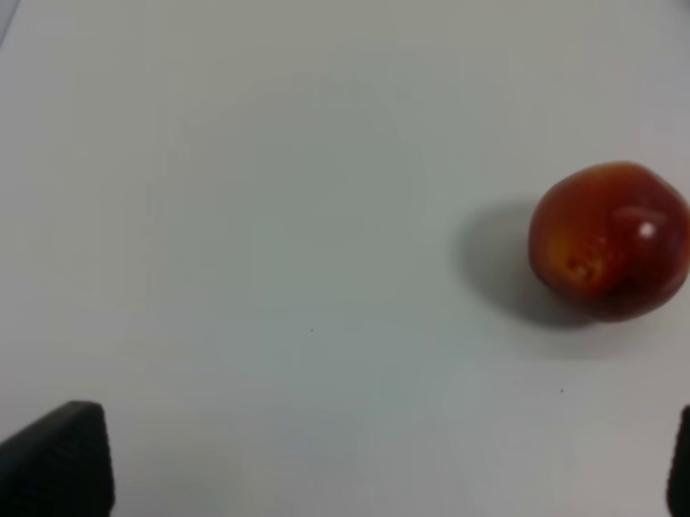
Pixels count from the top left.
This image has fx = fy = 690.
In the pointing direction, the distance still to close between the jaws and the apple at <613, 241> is 7.4 in.
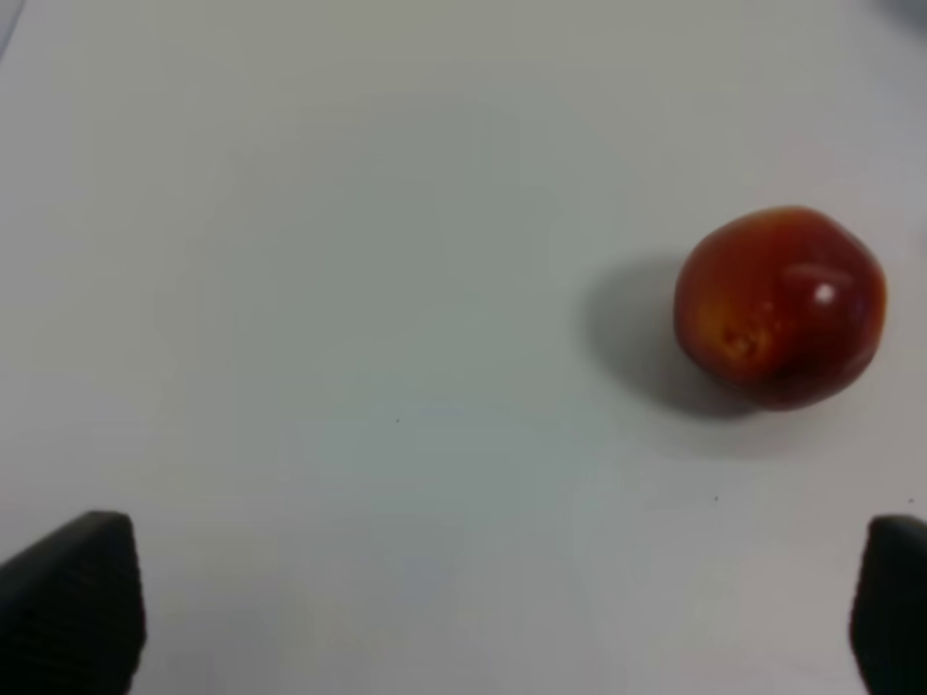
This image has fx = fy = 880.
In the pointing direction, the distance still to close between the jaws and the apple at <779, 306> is 7.4 in.
